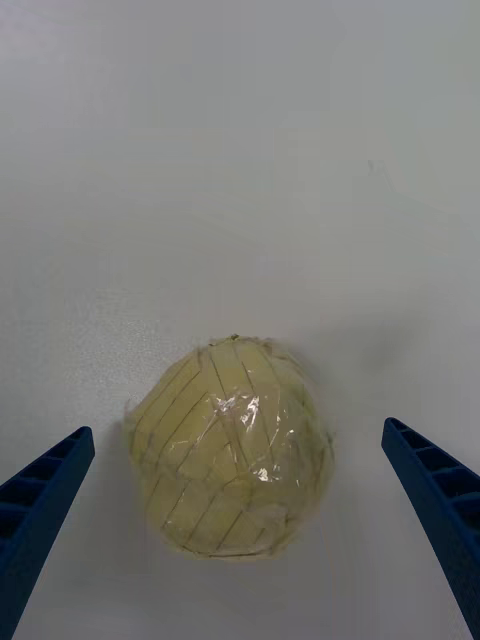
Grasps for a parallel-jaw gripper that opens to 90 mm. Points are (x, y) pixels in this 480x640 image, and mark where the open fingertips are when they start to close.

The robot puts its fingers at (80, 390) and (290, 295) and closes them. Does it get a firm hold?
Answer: No

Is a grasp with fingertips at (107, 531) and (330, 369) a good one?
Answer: Yes

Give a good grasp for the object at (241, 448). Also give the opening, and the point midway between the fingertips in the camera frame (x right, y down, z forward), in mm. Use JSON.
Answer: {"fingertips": [[94, 464], [351, 429]], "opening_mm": 84, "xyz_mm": [-3, 40, 128]}

